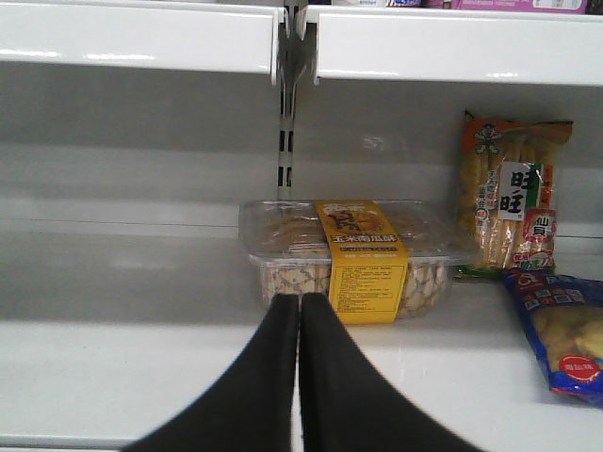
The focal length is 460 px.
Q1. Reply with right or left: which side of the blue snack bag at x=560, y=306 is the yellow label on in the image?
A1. left

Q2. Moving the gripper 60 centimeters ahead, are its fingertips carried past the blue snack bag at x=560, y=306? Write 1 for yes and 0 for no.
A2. 1

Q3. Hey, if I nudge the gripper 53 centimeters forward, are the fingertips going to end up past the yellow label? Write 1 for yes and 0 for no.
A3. 1

